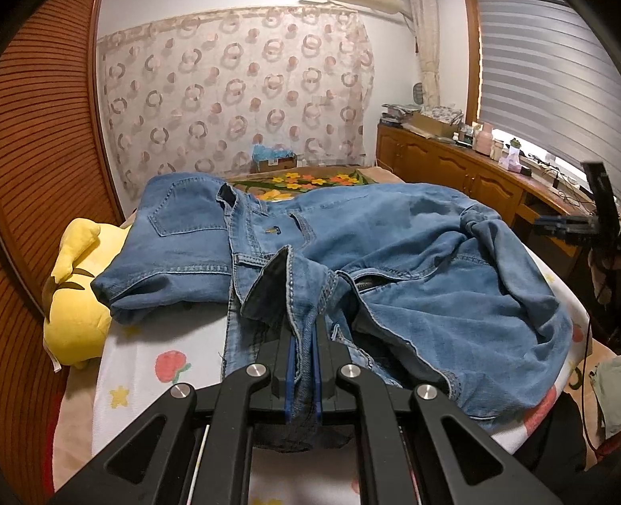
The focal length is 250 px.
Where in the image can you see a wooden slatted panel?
(39, 155)

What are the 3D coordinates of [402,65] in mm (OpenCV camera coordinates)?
(874, -1774, 1747)

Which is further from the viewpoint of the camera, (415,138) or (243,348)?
(415,138)

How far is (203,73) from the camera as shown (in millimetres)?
1406

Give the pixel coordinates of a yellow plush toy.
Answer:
(77, 291)

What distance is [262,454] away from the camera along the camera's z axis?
0.129 meters

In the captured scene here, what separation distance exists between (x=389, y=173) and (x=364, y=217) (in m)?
1.281

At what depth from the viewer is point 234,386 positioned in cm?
6.6

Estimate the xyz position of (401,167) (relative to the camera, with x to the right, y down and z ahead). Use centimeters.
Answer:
(77.3, -72.7, 194.5)

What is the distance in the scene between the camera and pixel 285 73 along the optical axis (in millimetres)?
1605

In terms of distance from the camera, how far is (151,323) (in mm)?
212

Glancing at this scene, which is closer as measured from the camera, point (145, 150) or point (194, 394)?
point (194, 394)

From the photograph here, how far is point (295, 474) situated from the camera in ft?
0.388

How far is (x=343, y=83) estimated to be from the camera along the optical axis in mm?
1744

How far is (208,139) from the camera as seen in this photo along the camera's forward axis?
1.721m

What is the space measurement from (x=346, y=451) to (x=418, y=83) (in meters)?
2.591

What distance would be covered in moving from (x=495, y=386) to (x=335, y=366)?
0.538 feet

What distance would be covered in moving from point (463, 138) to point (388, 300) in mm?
1921
